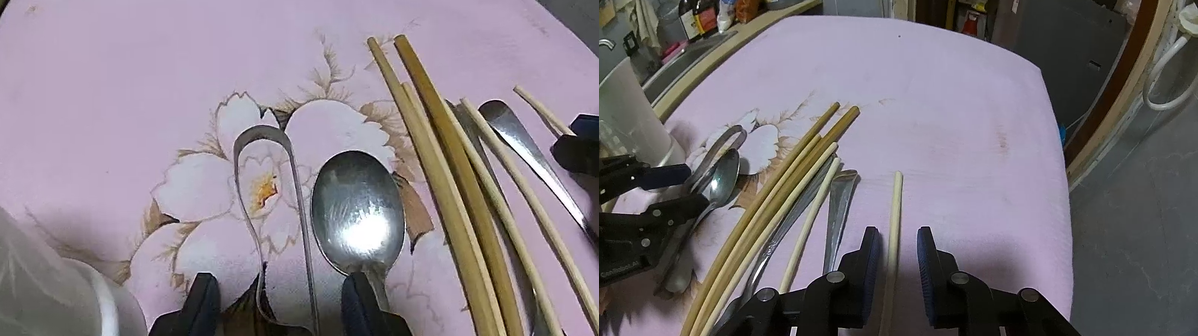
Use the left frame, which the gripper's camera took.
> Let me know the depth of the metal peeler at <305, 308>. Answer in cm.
~12.1 centimetres.
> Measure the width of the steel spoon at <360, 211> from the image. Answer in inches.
~1.4 inches.
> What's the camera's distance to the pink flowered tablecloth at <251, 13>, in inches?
~8.2 inches.
